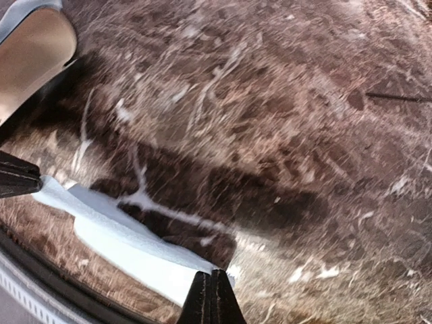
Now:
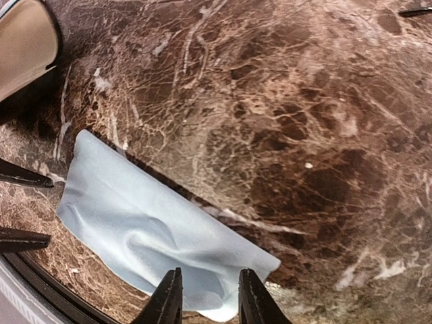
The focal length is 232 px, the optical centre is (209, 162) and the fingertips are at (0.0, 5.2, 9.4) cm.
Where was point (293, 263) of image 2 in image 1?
[260, 261]
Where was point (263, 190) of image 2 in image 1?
[245, 212]
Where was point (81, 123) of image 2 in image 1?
[104, 143]
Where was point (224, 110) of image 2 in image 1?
[224, 155]
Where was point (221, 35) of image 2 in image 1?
[229, 95]
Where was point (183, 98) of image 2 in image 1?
[195, 141]
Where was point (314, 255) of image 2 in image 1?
[275, 257]
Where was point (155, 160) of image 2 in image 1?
[169, 184]
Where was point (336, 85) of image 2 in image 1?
[305, 146]
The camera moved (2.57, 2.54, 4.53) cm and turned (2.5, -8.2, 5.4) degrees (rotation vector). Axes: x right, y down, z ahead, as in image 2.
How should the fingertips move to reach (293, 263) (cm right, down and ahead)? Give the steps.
Match in image 1: (260, 261)
Lens distortion: too large to triangulate
Depth ≈ 10.6 cm
Right of the camera ≈ 4.3 cm
Down from the camera ≈ 5.2 cm
From the fingertips = (right, down, depth) − fingertips = (4.3, 5.2, 10.6) − (0.0, 5.2, 9.4) = (4.3, 0.0, 1.2) cm
Is that point where the fingertips would close? maybe
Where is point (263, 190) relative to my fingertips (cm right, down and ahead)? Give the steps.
Match in image 1: (245, 212)
Lens distortion: small
With the camera's turn undone = (245, 212) rotated by (-2.5, 8.2, -5.4) degrees = (286, 219)
Parallax in y = 219 − 190 = 29 px
Pixels from centre = 219 − 162 = 57 px
Depth = (focal length × move down − pixels from centre × move ahead) ÷ parallax = (232 × 2.54 − 57 × 4.53) ÷ 29 = (589.28 − 258.21) ÷ 29 = 331.07 ÷ 29 = 11.4 cm
Right of the camera = (x − centre x) × depth ÷ focal length = (263 − 209) × 11.4 ÷ 232 = 2.7 cm
Down from the camera = (y − centre y) × depth ÷ focal length = (190 − 162) × 11.4 ÷ 232 = 1.4 cm
From the fingertips = (right, down, depth) − fingertips = (2.7, 1.4, 11.4) − (0.0, 5.2, 9.4) = (2.7, -3.8, 2.0) cm
Is that point where the fingertips would close? no
